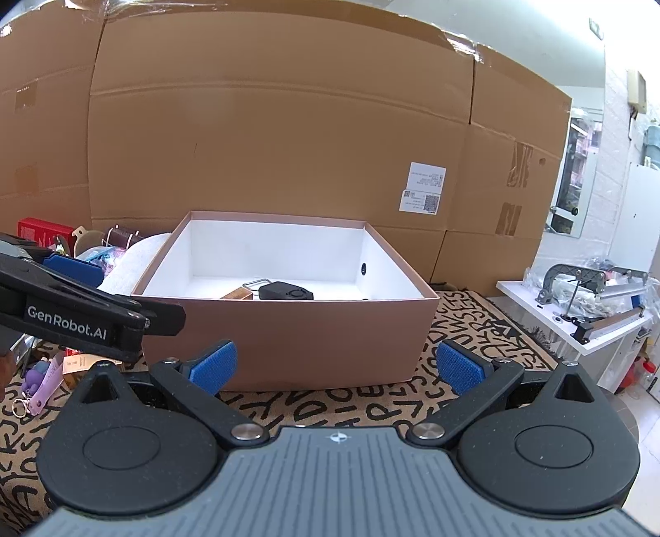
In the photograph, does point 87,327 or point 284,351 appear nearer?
point 87,327

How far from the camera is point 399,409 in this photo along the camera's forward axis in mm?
313

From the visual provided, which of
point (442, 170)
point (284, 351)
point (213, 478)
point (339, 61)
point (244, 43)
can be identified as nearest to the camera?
point (213, 478)

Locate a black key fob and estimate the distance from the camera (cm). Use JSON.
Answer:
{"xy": [287, 291], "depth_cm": 44.4}

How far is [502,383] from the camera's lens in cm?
7.2

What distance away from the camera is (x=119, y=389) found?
6.1 centimetres

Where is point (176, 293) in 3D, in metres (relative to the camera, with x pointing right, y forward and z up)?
(-0.228, 0.390, -0.036)

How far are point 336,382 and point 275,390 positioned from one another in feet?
0.225

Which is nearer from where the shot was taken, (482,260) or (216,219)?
(216,219)

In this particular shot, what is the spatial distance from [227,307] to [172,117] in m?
0.339

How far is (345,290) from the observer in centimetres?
55.0

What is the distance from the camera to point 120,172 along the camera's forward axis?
1.310ft

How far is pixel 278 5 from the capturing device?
345 mm

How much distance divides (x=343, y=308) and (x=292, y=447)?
230mm

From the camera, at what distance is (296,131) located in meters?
0.444

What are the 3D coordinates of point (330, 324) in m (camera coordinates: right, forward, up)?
(-0.008, 0.288, -0.053)

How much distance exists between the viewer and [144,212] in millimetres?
439

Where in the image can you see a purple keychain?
[35,382]

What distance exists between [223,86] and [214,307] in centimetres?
34.4
